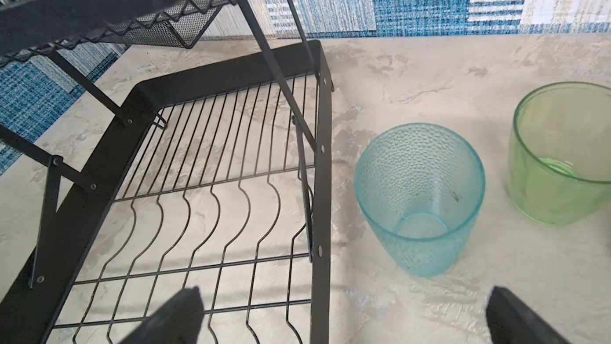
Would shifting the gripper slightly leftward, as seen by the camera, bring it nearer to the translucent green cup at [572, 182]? No.
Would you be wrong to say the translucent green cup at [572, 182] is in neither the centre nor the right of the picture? Yes.
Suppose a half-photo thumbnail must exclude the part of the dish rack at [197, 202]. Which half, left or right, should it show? Right.
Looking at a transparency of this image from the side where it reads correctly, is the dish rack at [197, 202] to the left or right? Left.
